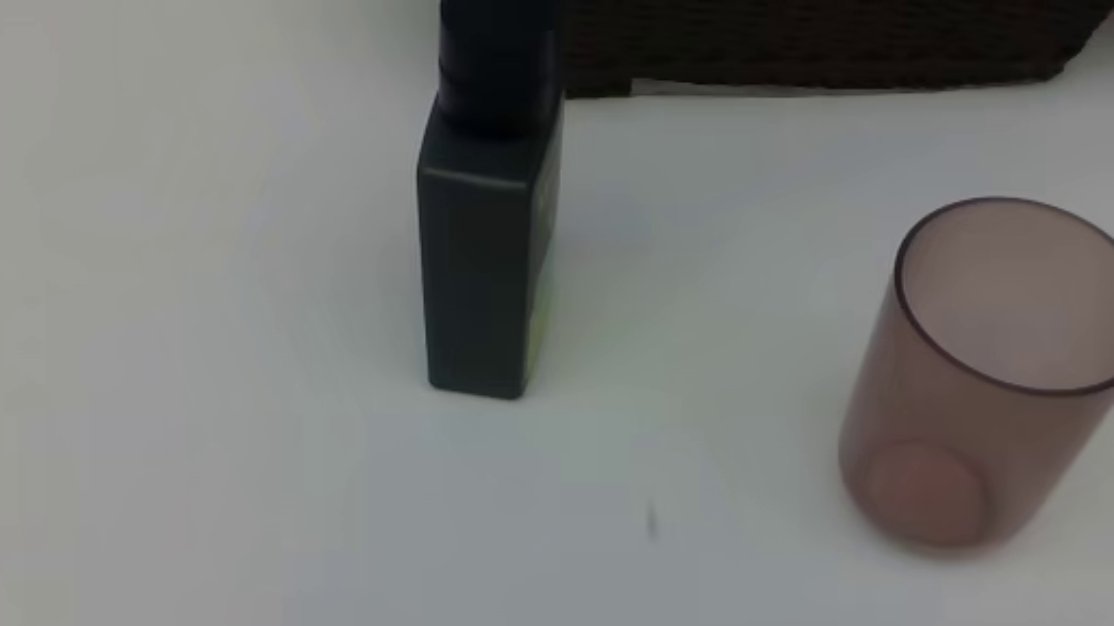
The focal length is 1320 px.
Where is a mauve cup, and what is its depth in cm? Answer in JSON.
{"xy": [1017, 329], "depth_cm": 39.9}
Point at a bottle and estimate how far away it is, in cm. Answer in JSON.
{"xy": [489, 151], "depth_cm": 36.9}
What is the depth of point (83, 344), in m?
0.460
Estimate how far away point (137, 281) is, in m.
0.479
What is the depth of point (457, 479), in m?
0.428
